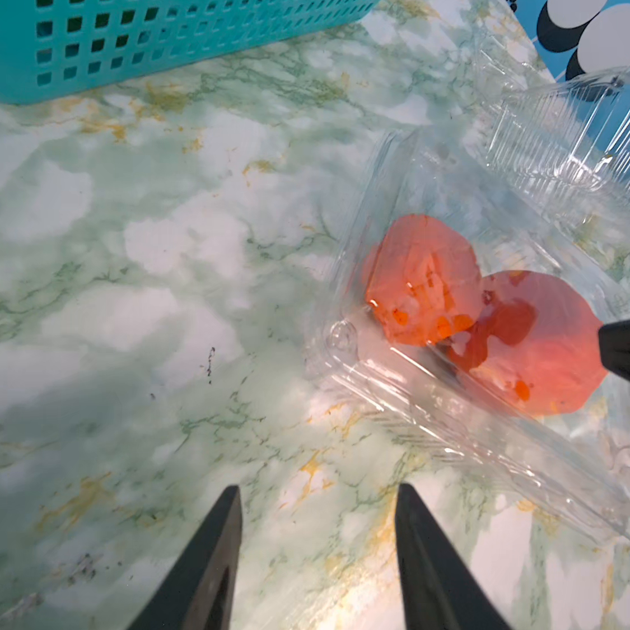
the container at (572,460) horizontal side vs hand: Right
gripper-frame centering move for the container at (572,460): Right: 17.7 cm and down: 12.5 cm
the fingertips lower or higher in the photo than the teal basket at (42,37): Lower
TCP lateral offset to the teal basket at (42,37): Left: 9.9 cm
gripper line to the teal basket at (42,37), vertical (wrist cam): Up: 10.3 cm
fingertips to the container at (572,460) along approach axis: 11.8 cm
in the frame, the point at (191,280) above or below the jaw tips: Above
